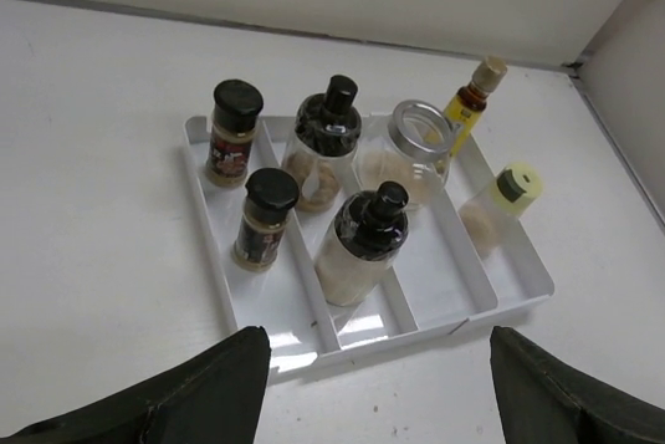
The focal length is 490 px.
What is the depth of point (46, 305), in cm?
37.2
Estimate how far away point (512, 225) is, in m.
0.55
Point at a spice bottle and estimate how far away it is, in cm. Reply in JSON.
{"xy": [238, 101], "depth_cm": 40.4}
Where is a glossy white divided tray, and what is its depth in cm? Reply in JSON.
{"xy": [439, 291], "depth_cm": 52.7}
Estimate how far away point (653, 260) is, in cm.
72.1
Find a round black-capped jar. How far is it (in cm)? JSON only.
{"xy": [274, 192], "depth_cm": 37.5}
